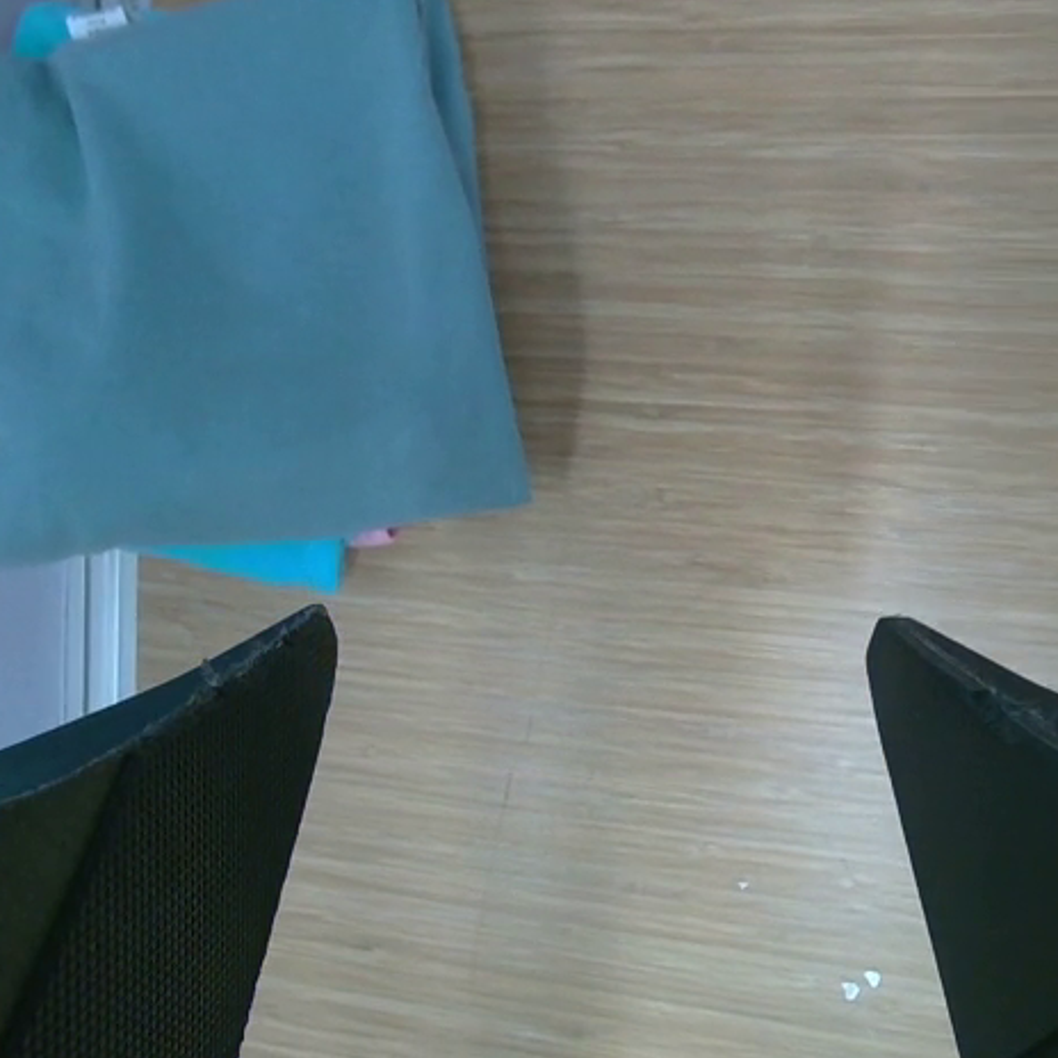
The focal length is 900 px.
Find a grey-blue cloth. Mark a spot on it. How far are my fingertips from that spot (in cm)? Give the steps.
Where the fingertips would meet: at (608, 637), depth ≈ 14.9 cm
Grey-blue cloth: at (199, 318), depth ≈ 29.9 cm
Forward = object depth − fingertip depth = 29.9 − 14.9 = 15.0 cm
Right of the fingertips ≈ -14.1 cm
Down from the fingertips ≈ -8.9 cm
Distance = √(forward² + right² + down²) = √(15.0² + (-14.1)² + (-8.9)²) = 22.4 cm
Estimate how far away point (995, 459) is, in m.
0.334
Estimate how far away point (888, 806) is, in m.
0.350
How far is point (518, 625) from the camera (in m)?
0.373
